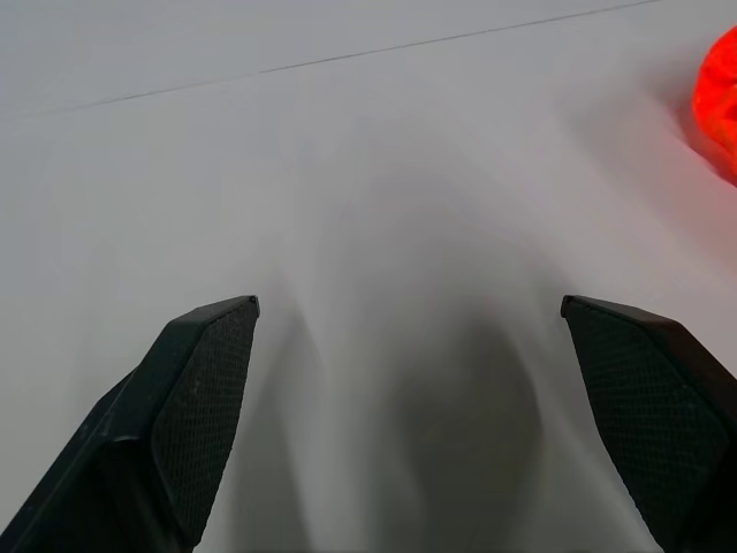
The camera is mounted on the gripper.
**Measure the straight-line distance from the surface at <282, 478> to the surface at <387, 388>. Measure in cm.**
3.4 centimetres

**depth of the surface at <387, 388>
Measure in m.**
0.119 metres

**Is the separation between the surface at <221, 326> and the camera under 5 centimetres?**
nope

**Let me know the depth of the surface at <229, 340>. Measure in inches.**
3.3 inches

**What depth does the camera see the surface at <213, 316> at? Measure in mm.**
78 millimetres

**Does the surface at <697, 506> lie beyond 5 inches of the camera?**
nope

